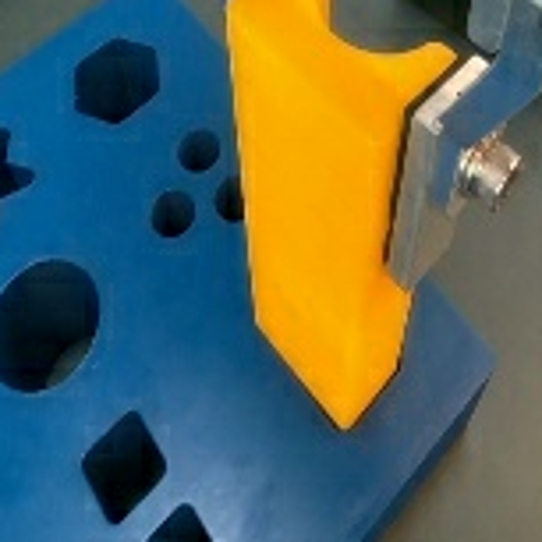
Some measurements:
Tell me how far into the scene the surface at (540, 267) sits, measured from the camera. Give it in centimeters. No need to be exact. Its depth is about 26cm.
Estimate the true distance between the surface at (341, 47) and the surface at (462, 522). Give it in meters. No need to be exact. They're about 0.16m apart.
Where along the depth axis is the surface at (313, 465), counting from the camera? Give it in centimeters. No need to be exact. It's roughly 18cm from the lens.
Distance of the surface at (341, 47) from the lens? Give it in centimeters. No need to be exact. The surface at (341, 47) sits about 12cm away.
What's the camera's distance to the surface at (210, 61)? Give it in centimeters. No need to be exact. Maybe 26cm.
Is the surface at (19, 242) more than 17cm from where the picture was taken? yes
